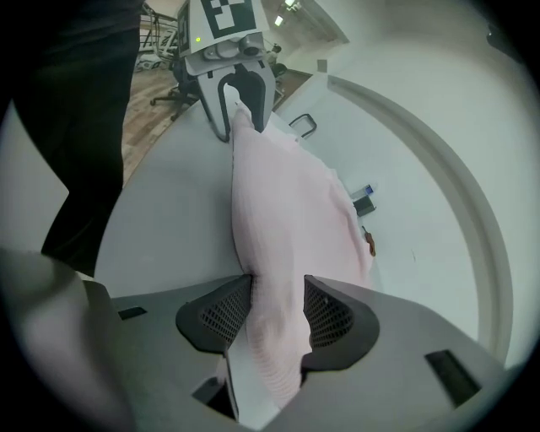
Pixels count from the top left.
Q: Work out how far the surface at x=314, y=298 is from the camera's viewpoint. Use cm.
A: Looks like 8.0cm.
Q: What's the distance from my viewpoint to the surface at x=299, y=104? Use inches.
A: Estimated at 60.3in.
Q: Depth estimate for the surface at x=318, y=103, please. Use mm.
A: Looks like 1379mm.
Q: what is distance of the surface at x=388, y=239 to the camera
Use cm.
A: Depth: 62.2cm.
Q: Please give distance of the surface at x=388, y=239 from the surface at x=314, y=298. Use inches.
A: Around 33.8in.
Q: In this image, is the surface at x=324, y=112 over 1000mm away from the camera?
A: yes
